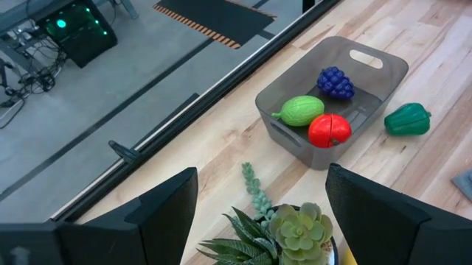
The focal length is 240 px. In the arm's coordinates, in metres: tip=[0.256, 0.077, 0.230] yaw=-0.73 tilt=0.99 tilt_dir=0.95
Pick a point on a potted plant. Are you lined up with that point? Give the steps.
Potted plant: pixel (284, 236)
Where the gripper would land if it went straight down: (274, 248)
Error right in the picture ≈ 0.011 m
Error up in the picture ≈ 0.012 m
Picture right, in the arm's axes = (cos(yaw), sin(yaw)) = (cos(-0.73), sin(-0.73)) = (0.745, -0.667)
Picture up, in the arm's axes = (-sin(yaw), cos(yaw)) = (0.667, 0.745)
Move = error right × picture right + error up × picture up = 0.011 × (0.745, -0.667) + 0.012 × (0.667, 0.745) = (0.016, 0.002) m
New position = tip + move = (0.256, 0.077) + (0.016, 0.002) = (0.272, 0.079) m
Length of the move = √(0.016² + 0.002²) = 0.016 m
Lined up (within 0.02 m)? 0.016 < 0.02, so yes
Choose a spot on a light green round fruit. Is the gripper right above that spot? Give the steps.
Light green round fruit: pixel (304, 107)
Where the gripper would land if it went straight down: (274, 248)
Error right in the picture ≈ 0.062 m
Error up in the picture ≈ 0.205 m
Picture right, in the arm's axes = (cos(yaw), sin(yaw)) = (cos(-0.73), sin(-0.73)) = (0.745, -0.667)
Picture up, in the arm's axes = (-sin(yaw), cos(yaw)) = (0.667, 0.745)
Move = error right × picture right + error up × picture up = 0.062 × (0.745, -0.667) + 0.205 × (0.667, 0.745) = (0.183, 0.111) m
New position = tip + move = (0.256, 0.077) + (0.183, 0.111) = (0.439, 0.188) m
Length of the move = √(0.183² + 0.111²) = 0.214 m
Lined up (within 0.02 m)? 0.214 ≥ 0.02, so no
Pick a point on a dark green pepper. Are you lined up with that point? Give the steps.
Dark green pepper: pixel (407, 122)
Where the gripper would land if it went straight down: (274, 248)
Error right in the picture ≈ 0.198 m
Error up in the picture ≈ 0.163 m
Picture right, in the arm's axes = (cos(yaw), sin(yaw)) = (cos(-0.73), sin(-0.73)) = (0.745, -0.667)
Picture up, in the arm's axes = (-sin(yaw), cos(yaw)) = (0.667, 0.745)
Move = error right × picture right + error up × picture up = 0.198 × (0.745, -0.667) + 0.163 × (0.667, 0.745) = (0.256, -0.011) m
New position = tip + move = (0.256, 0.077) + (0.256, -0.011) = (0.512, 0.066) m
Length of the move = √(0.256² + (-0.011)²) = 0.256 m
Lined up (within 0.02 m)? 0.256 ≥ 0.02, so no
